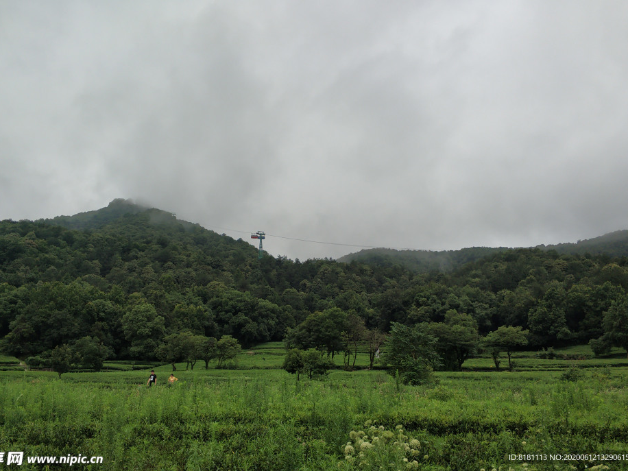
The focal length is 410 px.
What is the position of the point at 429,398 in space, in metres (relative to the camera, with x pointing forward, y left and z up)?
(12.00, -3.39, -4.80)

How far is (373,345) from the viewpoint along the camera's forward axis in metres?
48.5

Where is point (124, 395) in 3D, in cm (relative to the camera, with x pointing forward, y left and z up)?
(1195, 560, -475)

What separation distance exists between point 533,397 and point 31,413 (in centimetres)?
1334

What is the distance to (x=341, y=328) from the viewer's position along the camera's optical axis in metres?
51.8

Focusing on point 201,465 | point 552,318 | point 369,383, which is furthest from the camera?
point 552,318

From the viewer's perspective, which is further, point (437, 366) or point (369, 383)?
point (437, 366)

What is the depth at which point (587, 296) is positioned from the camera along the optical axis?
63.9 metres

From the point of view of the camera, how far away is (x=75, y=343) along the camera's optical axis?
43.8 m

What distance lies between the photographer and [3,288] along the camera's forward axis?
66128 mm

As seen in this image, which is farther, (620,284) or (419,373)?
(620,284)

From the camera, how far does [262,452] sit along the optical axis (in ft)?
22.4

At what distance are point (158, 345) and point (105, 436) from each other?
5123 centimetres

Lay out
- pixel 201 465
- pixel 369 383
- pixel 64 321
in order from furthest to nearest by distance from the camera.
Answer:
pixel 64 321, pixel 369 383, pixel 201 465

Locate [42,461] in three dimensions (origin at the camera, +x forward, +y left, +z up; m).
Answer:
(7.02, 4.72, -3.93)

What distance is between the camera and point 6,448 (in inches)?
287

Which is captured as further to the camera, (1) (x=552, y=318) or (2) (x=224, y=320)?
(2) (x=224, y=320)

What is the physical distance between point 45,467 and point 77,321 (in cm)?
5535

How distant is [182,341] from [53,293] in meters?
24.2

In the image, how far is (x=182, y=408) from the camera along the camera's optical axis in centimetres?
983

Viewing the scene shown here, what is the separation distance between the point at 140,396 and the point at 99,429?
3.35 meters

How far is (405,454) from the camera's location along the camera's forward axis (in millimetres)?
6946

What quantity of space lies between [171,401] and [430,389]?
8.55 metres
